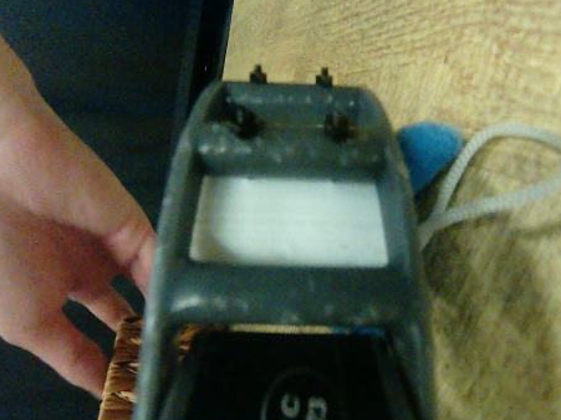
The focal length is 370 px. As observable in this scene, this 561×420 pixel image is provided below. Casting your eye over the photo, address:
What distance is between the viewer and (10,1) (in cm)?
44.0

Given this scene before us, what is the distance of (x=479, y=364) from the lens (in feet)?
0.23

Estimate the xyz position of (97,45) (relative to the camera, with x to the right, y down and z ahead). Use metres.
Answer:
(-0.245, -0.222, 0.479)

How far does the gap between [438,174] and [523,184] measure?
2.0 cm

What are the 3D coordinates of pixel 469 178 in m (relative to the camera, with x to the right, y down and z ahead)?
(0.040, -0.007, 0.074)

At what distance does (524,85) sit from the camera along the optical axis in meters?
0.06

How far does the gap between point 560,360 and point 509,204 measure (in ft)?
0.09

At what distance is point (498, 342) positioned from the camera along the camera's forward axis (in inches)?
2.58

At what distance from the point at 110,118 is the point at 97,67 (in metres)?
0.07

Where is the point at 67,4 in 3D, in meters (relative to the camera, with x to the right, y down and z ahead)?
(-0.275, -0.267, 0.457)

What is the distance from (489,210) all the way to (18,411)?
72.7 cm

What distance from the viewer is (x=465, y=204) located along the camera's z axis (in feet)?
0.24

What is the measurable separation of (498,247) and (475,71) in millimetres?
38

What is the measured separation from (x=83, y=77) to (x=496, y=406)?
55.9 cm

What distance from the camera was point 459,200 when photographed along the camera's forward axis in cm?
7.6

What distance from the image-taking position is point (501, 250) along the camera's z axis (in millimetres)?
66

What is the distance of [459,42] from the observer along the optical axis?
8.0 centimetres

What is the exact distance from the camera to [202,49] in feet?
1.69
